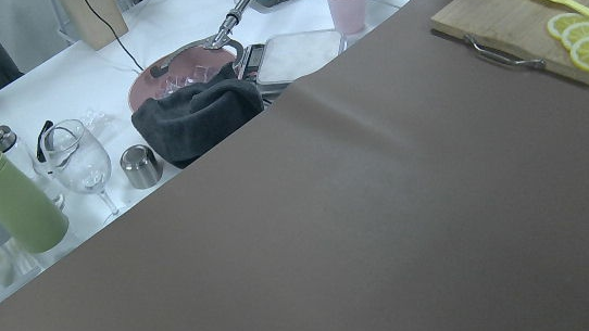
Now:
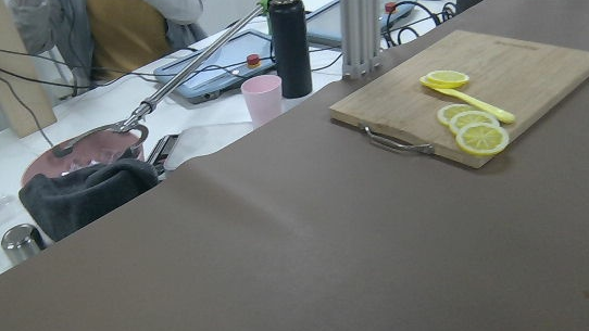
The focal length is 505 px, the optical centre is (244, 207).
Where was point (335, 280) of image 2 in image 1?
[460, 200]
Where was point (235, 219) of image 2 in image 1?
[352, 141]
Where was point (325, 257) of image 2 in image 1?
[447, 178]
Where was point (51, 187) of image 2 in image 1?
[160, 109]
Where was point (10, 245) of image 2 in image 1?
[128, 166]
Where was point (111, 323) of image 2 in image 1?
[259, 242]
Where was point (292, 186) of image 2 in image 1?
[403, 105]
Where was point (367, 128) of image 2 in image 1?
[474, 41]
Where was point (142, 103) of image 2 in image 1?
[229, 15]
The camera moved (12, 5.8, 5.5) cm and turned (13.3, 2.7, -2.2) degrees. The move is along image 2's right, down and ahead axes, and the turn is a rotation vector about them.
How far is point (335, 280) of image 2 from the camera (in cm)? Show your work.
In image 1: (460, 200)
Lens distortion: small
Without the rotation = (460, 200) rotated by (-13.3, -2.7, 2.2) degrees = (435, 326)
Shift in x = 435 - 335 = 100 px
Pixels from centre = 435 - 244 = 191 px
Depth = (focal length * move right - pixels from centre * move ahead) / shift = (505 * 12 - 191 * 5.5) / 100 = (6060 - 1050.5) / 100 = 5009.5 / 100 = 50.1 cm
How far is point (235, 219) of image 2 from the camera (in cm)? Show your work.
In image 1: (352, 141)
Lens distortion: small
Without the rotation = (352, 141) rotated by (-13.3, -2.7, 2.2) degrees = (327, 263)
Shift in x = 327 - 235 = 92 px
Pixels from centre = 327 - 244 = 83 px
Depth = (focal length * move right - pixels from centre * move ahead) / shift = (505 * 12 - 83 * 5.5) / 92 = (6060 - 456.5) / 92 = 5603.5 / 92 = 60.9 cm
